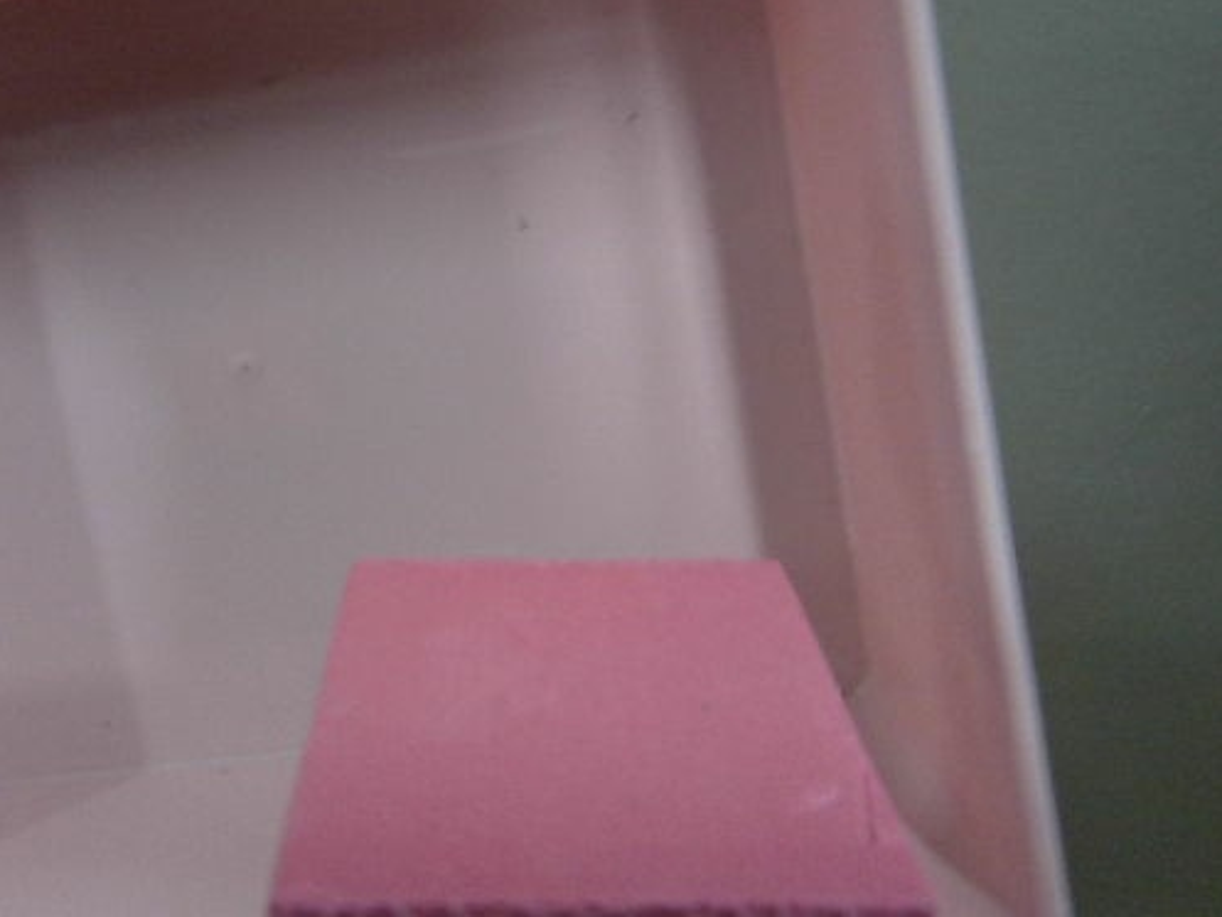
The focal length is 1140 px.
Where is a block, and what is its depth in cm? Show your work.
Pixel: (588, 736)
Edge pixels: (308, 738), (859, 738)
Apparent size = 859 - 308 = 551 px
Actual size ≈ 6.0 cm
Depth = focal length × actual size / apparent size = 1140 × 6.0 / 551 = 12.4 cm
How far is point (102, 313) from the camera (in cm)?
31.4
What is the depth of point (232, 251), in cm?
30.8
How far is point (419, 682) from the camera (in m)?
0.132
